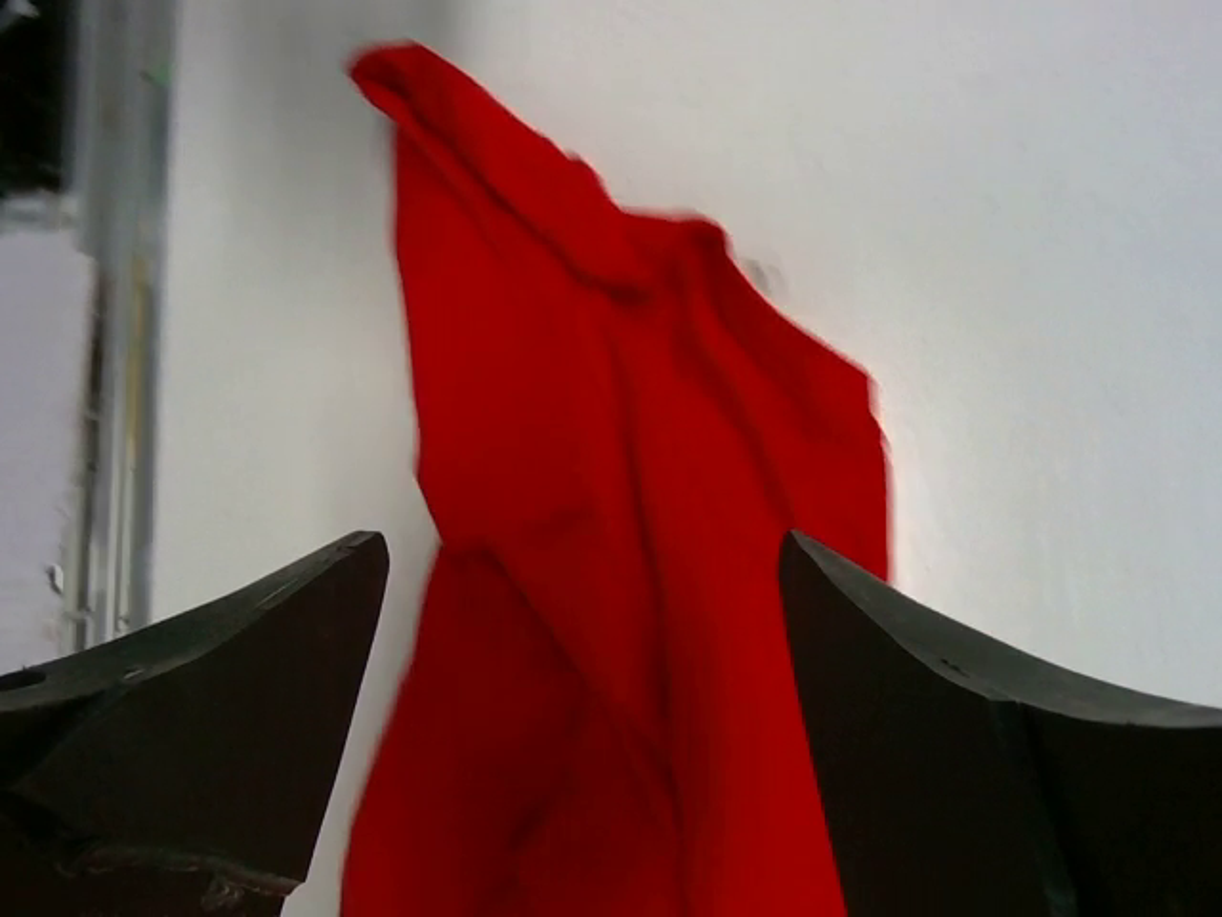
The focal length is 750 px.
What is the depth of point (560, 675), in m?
0.29
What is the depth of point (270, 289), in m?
0.35
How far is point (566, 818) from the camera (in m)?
0.29
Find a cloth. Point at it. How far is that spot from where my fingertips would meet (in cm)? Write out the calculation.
Where the fingertips would meet: at (579, 553), depth ≈ 14.9 cm
Cloth: at (592, 755), depth ≈ 28.9 cm
Forward = object depth − fingertip depth = 28.9 − 14.9 = 14.0 cm
Right of the fingertips ≈ -0.1 cm
Down from the fingertips ≈ 9.4 cm
Distance = √(forward² + right² + down²) = √(14.0² + (-0.1)² + 9.4²) = 16.9 cm
